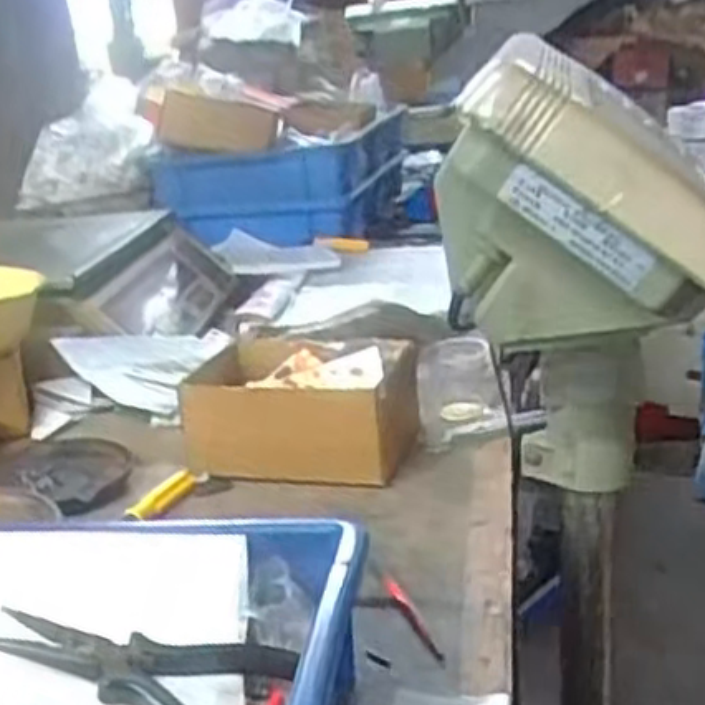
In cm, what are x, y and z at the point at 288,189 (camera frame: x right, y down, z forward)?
(-8.2, -20.7, 137.5)

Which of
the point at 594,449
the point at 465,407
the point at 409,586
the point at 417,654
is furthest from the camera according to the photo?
the point at 465,407

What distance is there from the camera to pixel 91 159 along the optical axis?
137.1 cm

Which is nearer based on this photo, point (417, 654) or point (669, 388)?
point (417, 654)

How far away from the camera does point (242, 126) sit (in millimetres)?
1359

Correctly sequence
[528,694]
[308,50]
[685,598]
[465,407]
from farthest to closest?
[308,50]
[685,598]
[528,694]
[465,407]

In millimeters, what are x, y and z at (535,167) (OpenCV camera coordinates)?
(82, -83, 499)

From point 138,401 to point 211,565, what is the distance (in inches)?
14.45

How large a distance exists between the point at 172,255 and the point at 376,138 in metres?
0.40

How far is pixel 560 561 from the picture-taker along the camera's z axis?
1585mm

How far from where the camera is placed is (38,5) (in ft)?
4.29

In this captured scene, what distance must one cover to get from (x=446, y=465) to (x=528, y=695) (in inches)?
29.69

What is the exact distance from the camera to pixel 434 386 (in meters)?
0.88

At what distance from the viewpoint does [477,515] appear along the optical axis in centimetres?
66.8

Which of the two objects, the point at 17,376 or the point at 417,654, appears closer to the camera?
the point at 417,654

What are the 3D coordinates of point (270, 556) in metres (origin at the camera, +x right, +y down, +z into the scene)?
(-0.040, 0.099, 0.513)

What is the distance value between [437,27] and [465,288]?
6.809ft

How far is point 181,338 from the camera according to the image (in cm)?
102.6

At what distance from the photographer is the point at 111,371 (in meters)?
0.89

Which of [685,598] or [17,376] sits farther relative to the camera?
[685,598]

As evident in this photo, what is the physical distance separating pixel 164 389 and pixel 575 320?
432 mm

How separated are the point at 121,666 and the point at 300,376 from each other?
1.183 feet

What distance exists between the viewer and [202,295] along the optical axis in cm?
120.5
